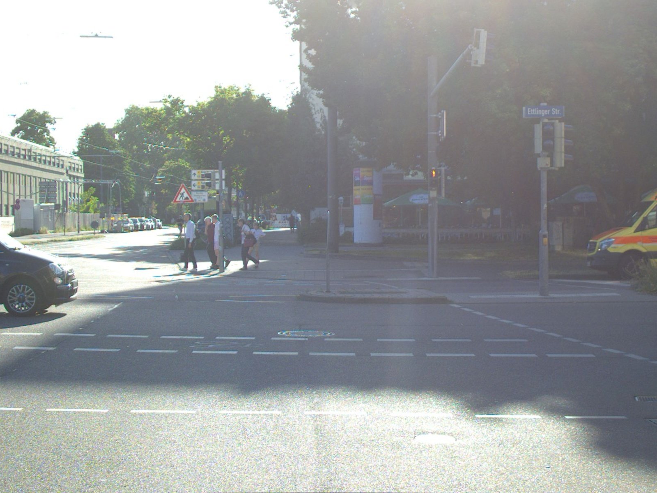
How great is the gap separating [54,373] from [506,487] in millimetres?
6675

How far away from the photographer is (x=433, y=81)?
1799 inches

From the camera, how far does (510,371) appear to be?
49.2 ft

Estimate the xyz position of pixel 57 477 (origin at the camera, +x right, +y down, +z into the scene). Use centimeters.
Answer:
(-165, 139, 853)

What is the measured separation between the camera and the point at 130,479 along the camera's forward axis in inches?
333

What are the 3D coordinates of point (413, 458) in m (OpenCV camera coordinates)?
(0.58, 1.42, 9.51)

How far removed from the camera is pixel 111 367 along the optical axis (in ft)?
48.1

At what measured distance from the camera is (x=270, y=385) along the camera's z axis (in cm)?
1343

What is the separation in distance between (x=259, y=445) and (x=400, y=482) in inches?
58.6

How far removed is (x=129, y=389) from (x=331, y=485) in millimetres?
4916

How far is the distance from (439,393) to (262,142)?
63.3 meters

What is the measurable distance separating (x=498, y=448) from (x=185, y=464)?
7.46 feet

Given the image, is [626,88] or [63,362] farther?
[626,88]

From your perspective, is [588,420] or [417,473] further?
[588,420]

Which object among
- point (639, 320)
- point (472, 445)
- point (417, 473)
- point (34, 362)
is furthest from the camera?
point (639, 320)

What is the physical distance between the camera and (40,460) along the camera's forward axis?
9.12 metres

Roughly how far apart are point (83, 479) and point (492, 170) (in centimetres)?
4347

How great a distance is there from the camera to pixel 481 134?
44925 millimetres

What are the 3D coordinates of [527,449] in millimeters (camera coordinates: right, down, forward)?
(1400, 1422, 9947)

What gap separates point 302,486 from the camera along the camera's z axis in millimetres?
8379

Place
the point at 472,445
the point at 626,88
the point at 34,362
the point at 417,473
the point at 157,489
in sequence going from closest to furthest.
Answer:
1. the point at 157,489
2. the point at 417,473
3. the point at 472,445
4. the point at 34,362
5. the point at 626,88

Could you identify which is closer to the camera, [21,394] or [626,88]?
[21,394]

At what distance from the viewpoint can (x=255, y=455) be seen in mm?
9445
